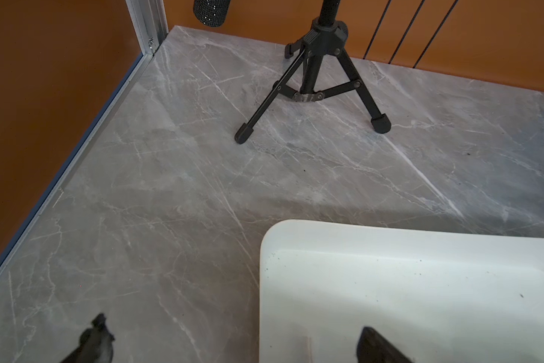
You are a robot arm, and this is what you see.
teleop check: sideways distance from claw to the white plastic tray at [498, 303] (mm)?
right: 213

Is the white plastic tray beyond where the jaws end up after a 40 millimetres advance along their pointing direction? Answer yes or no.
Yes

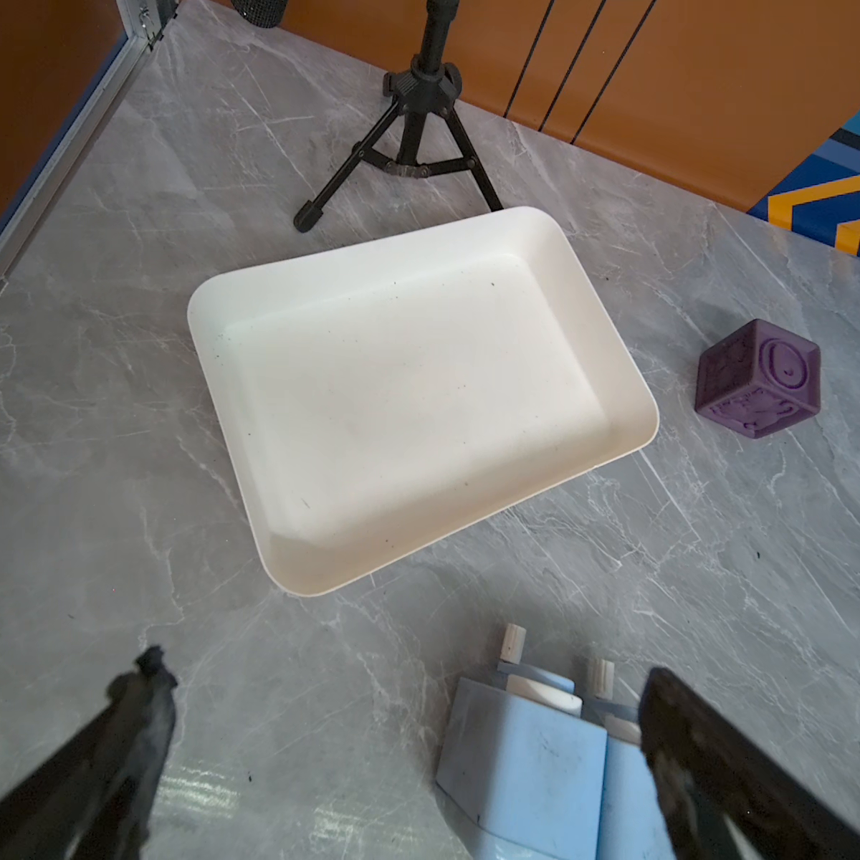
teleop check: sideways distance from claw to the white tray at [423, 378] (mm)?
right: 7

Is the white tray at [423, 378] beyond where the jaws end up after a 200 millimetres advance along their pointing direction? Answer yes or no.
Yes

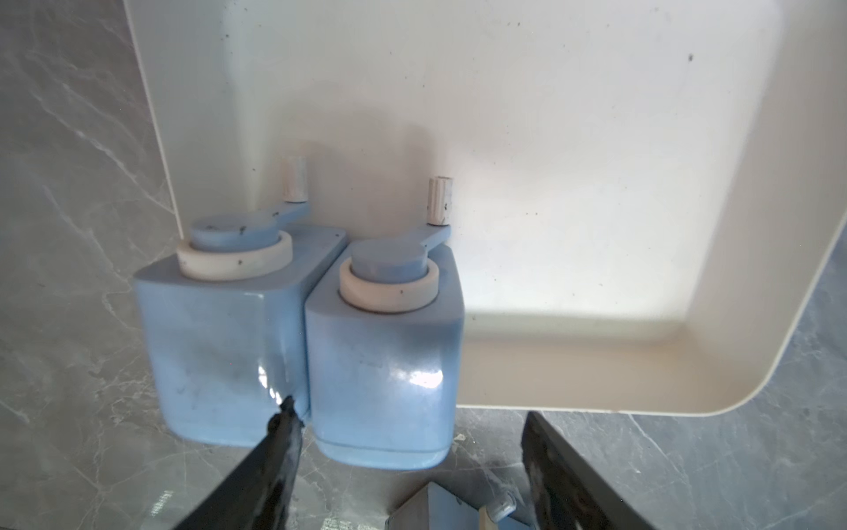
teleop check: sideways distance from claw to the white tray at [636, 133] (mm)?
right: 108

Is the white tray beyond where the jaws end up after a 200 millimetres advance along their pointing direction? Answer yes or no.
No

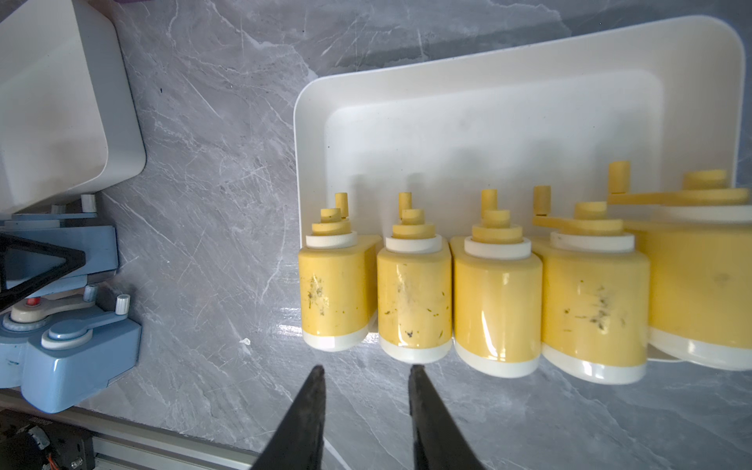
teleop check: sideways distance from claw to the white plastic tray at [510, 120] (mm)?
right: 109

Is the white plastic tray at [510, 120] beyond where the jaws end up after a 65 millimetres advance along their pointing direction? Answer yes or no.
Yes

